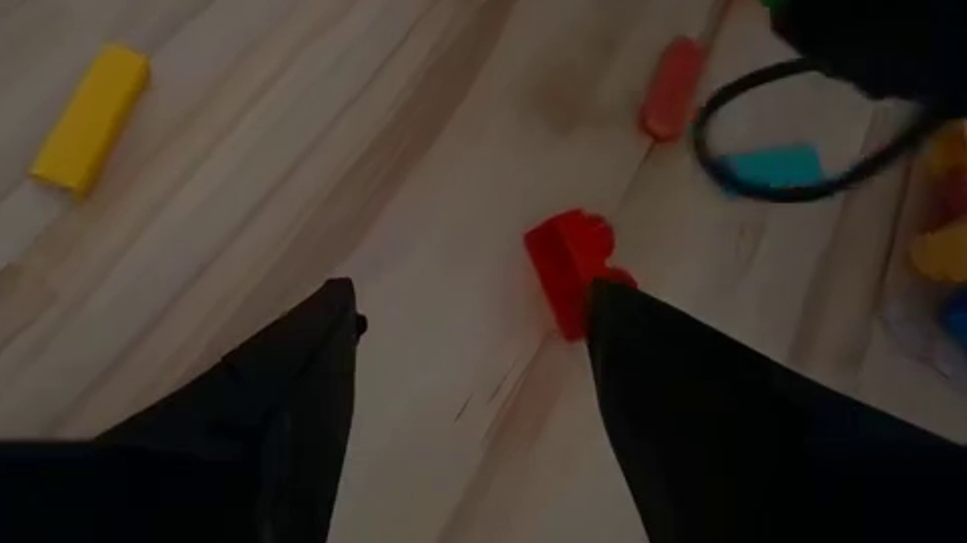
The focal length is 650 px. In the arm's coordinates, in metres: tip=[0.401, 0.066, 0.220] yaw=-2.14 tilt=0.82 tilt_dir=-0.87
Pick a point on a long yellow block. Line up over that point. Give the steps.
Long yellow block: at (65, 165)
Where the gripper would land: (304, 429)
Offset right in the image ≈ -0.119 m
Offset up in the image ≈ 0.109 m
Image right, in the arm's axes = (cos(yaw), sin(yaw)) = (cos(-2.14), sin(-2.14)) = (-0.539, -0.842)
Image up, in the arm's axes = (-sin(yaw), cos(yaw)) = (0.842, -0.539)
Move = offset right × image right + offset up × image up = -0.119 × (-0.539, -0.842) + 0.109 × (0.842, -0.539) = (0.156, 0.041) m
Goal = tip + move = (0.401, 0.066) + (0.156, 0.041) = (0.557, 0.107) m
Length of the move = √(0.156² + 0.041²) = 0.161 m
Lined up before moving (within 0.02 m)? 0.161 ≥ 0.02, so no
